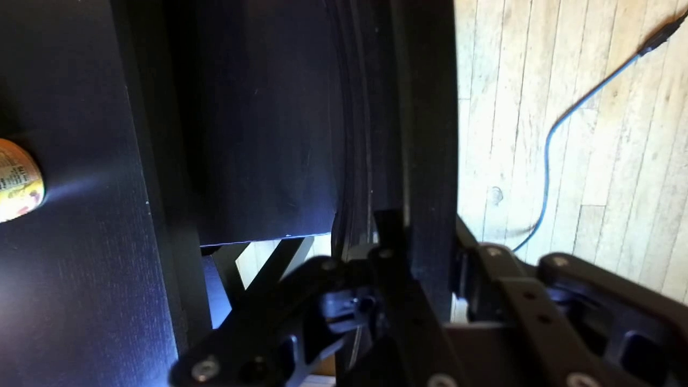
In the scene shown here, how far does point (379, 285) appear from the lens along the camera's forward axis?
0.106 m

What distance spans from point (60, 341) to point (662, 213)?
4.472 feet

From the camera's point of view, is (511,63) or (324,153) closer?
(324,153)

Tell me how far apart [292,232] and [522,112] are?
70.7 centimetres

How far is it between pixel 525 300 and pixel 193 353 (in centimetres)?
7.9

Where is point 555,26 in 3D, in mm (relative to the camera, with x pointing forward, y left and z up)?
(960, -513, 406)

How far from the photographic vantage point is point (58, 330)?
19.46 inches

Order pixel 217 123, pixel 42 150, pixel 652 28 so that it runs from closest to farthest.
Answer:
pixel 42 150
pixel 217 123
pixel 652 28

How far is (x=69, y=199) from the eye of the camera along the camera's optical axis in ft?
1.415

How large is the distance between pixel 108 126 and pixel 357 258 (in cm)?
37.0

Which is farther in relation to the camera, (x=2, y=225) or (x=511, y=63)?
(x=511, y=63)

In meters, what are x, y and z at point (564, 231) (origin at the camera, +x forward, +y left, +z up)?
(1.134, -0.634, -0.110)

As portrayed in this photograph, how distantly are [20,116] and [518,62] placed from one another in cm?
100.9

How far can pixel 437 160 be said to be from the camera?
12.1 cm

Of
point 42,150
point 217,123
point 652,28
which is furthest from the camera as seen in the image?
point 652,28

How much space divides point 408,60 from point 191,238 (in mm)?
462

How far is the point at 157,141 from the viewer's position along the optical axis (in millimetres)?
425

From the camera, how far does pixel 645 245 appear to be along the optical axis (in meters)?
1.111

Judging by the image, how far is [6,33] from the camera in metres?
0.383

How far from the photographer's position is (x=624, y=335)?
0.103 metres

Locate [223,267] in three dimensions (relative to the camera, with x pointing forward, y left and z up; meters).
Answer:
(0.787, 0.240, -0.148)

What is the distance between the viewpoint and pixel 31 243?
1.503ft
